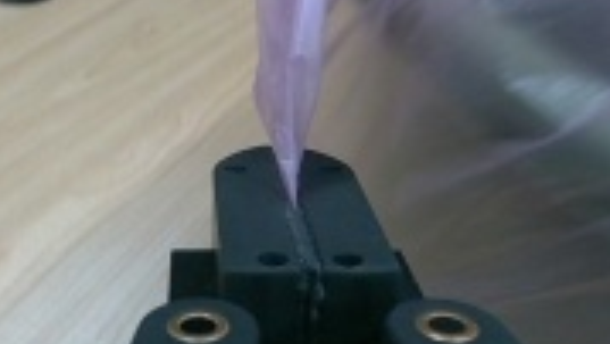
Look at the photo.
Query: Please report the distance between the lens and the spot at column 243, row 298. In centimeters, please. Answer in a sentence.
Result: Seen from the camera, the spot at column 243, row 298 lies at a depth of 8.5 cm.
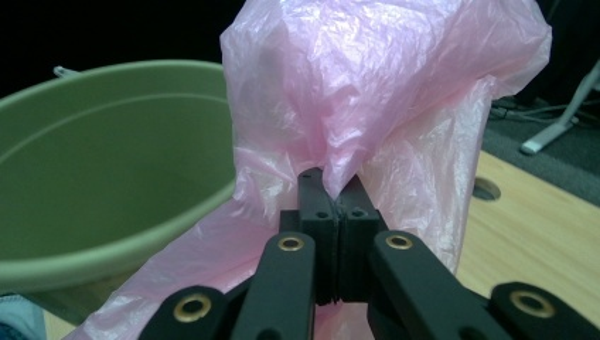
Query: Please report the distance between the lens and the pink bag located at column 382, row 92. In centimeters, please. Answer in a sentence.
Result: Seen from the camera, the pink bag located at column 382, row 92 lies at a depth of 9.8 cm.
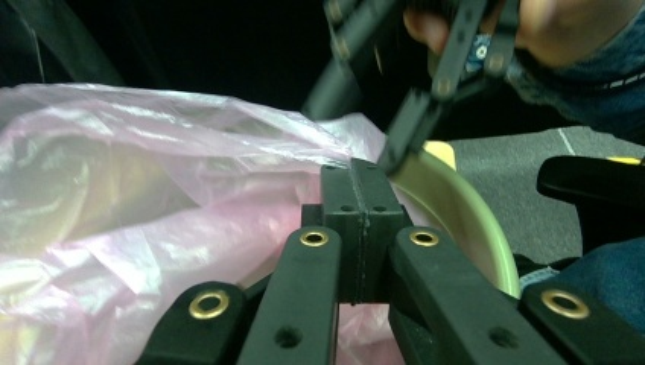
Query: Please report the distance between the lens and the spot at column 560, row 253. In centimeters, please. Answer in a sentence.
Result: Seen from the camera, the spot at column 560, row 253 lies at a depth of 107.3 cm.
